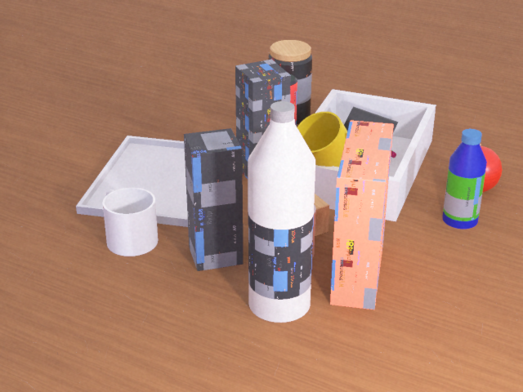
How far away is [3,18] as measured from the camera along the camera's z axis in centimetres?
227.9

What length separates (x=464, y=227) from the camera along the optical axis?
1.464 m

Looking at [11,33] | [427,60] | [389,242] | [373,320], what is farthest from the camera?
[11,33]

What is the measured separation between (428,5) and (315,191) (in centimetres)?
104.6

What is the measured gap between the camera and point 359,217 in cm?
121.2

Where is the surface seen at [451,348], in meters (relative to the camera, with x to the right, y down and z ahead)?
(0.255, 0.204, 1.218)

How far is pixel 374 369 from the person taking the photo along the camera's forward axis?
46.54 inches

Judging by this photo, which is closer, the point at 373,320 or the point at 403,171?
the point at 373,320

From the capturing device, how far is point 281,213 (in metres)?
1.170

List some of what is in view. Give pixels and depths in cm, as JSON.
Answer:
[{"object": "mug", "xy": [130, 227], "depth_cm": 137.2}, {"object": "bottle", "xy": [280, 220], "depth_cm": 117.5}]

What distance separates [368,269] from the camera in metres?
1.252

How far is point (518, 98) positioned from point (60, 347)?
3.675ft

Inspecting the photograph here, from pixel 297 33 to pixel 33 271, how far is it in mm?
1066

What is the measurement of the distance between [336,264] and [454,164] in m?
0.293

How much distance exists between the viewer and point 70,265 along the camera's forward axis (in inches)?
54.21

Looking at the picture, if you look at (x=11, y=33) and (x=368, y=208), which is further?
(x=11, y=33)

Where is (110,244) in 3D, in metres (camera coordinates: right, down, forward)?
(-0.233, 0.075, 1.403)

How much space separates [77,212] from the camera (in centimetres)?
150.1
